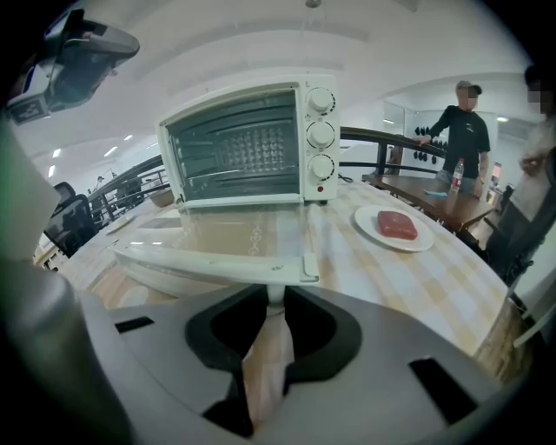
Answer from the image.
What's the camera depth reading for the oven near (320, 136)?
21 centimetres.
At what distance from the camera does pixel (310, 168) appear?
24 centimetres.
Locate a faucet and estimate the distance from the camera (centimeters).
I don't see a faucet.
